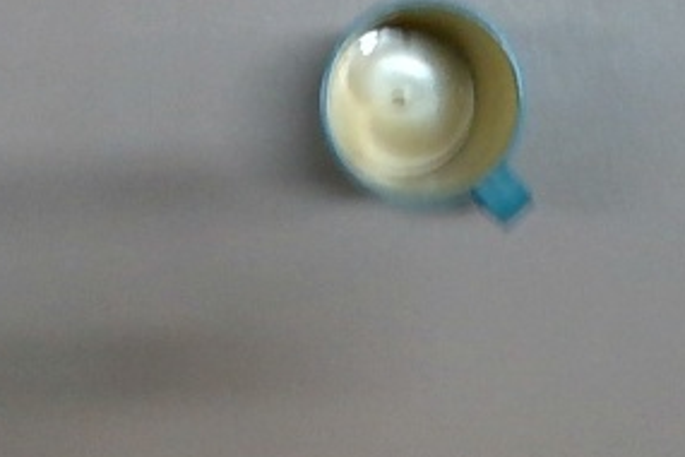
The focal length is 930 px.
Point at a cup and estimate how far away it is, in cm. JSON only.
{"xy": [424, 80], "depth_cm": 46.1}
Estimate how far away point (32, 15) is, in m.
0.466
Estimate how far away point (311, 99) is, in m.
0.465
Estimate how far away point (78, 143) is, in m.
0.475
